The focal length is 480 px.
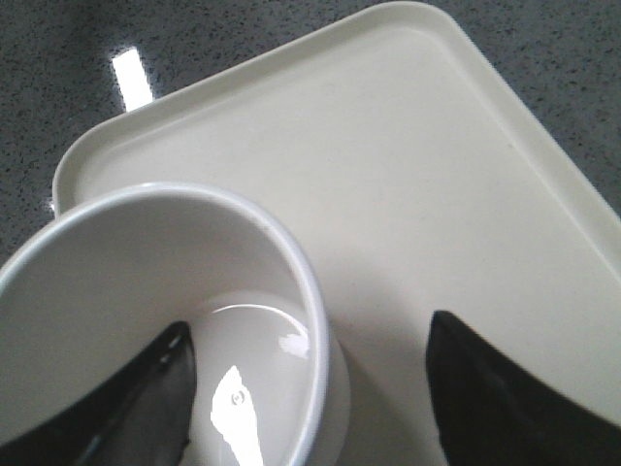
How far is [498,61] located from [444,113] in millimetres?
43

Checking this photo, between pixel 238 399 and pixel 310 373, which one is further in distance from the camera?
pixel 238 399

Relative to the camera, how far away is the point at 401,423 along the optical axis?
0.178 metres

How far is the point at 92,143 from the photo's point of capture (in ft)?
0.855

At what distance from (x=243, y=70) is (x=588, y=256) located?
18.9 centimetres

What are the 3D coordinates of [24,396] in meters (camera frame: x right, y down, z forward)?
(-0.080, 0.049, 0.136)

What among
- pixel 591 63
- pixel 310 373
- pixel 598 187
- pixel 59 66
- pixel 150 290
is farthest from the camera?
pixel 59 66

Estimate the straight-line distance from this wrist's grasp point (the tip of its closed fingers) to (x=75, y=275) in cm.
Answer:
8.1

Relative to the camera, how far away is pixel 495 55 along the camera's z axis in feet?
0.815

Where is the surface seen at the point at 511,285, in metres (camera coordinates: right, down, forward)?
(0.082, 0.026, 0.193)

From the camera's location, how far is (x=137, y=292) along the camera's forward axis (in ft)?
0.558

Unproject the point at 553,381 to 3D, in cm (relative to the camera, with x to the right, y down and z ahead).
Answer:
(8.9, 5.8, 17.5)

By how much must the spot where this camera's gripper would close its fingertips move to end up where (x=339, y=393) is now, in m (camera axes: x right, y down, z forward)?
(0.009, 0.035, 0.070)

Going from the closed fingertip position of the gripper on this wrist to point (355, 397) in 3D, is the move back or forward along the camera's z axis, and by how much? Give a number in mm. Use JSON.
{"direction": "forward", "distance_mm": 69}

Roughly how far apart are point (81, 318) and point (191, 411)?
6.8cm

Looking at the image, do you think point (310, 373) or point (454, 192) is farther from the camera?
point (454, 192)

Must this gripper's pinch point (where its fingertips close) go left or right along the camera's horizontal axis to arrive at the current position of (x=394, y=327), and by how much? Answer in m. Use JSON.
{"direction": "right", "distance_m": 0.032}

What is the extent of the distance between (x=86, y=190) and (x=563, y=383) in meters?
0.237

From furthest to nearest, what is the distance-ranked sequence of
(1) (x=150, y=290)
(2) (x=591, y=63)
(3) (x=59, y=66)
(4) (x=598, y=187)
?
1. (3) (x=59, y=66)
2. (2) (x=591, y=63)
3. (4) (x=598, y=187)
4. (1) (x=150, y=290)

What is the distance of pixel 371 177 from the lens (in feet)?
0.748

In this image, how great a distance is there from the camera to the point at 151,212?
14.2cm

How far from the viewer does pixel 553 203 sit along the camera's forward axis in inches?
8.02

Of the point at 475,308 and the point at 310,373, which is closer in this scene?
the point at 310,373

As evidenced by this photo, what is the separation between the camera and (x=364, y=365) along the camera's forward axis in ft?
0.622

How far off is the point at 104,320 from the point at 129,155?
0.126 meters

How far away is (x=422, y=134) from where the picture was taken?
0.233 m
